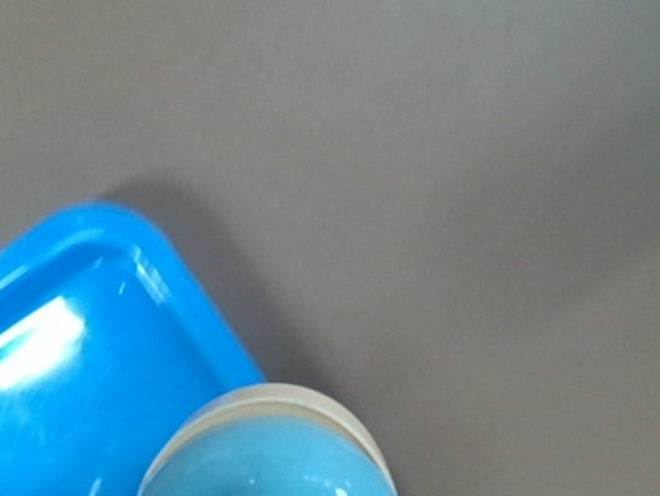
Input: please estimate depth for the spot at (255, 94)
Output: 30.3 cm
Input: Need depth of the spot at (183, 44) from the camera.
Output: 30.1 cm
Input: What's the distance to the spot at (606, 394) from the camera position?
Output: 31.6 cm
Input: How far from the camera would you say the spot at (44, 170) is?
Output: 30.6 cm
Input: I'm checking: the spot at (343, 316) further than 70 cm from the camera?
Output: no
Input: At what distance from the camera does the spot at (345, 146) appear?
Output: 30.5 cm
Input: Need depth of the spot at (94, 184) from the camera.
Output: 30.7 cm
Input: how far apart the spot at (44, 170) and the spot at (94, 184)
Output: 2.3 cm
